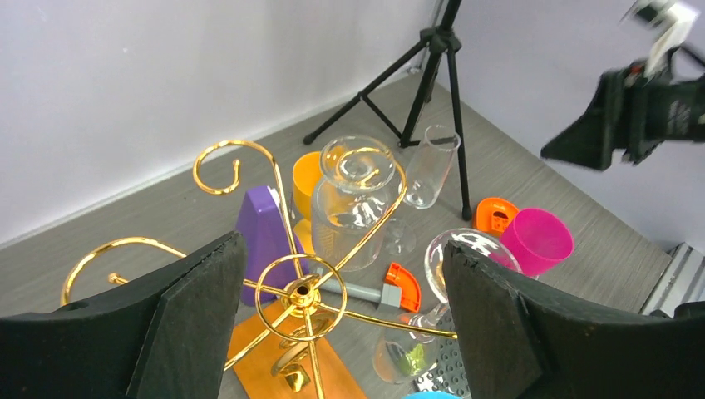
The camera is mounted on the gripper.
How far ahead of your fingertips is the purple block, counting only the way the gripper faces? About 6.4 inches.
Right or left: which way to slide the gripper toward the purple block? Left.
